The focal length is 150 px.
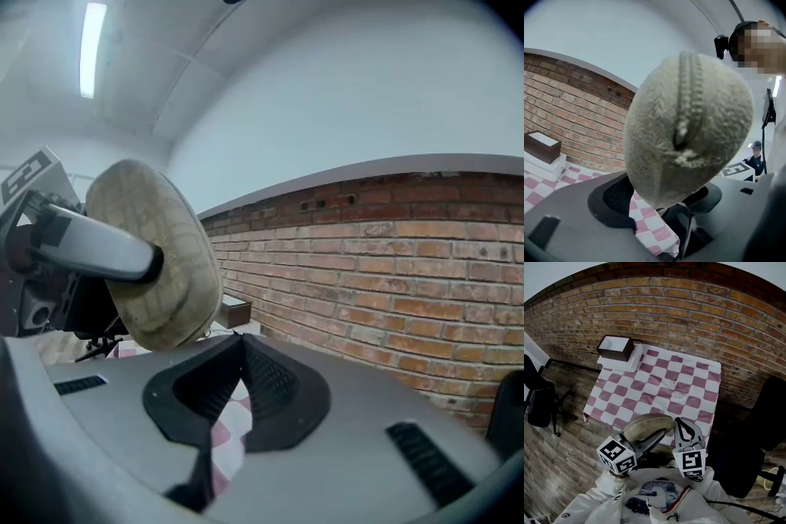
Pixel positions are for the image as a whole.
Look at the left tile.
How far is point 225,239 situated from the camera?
1.009m

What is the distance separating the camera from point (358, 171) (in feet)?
1.348

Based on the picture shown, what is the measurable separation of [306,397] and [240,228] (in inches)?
36.01

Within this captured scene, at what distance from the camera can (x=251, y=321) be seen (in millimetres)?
662

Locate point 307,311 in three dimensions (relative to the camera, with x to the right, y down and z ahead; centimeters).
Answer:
(18.3, 19.7, 59.6)

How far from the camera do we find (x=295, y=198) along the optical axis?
0.672 meters

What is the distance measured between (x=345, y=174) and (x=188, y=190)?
1244 mm

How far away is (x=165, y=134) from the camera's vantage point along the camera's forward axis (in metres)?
1.766

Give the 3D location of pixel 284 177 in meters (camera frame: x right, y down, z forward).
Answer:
(0.091, -0.317, 0.543)

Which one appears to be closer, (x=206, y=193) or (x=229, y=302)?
(x=229, y=302)

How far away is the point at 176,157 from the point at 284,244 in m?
2.086

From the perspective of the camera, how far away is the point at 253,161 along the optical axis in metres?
0.662

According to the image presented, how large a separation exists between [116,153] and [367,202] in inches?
117.76

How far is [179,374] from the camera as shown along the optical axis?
0.042m

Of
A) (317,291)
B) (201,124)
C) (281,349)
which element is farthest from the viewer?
(201,124)

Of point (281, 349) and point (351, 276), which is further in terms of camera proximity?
point (351, 276)

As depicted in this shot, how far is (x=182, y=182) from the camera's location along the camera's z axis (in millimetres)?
1368

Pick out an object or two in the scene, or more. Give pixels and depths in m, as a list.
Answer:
- case (186, 268): 0.102 m
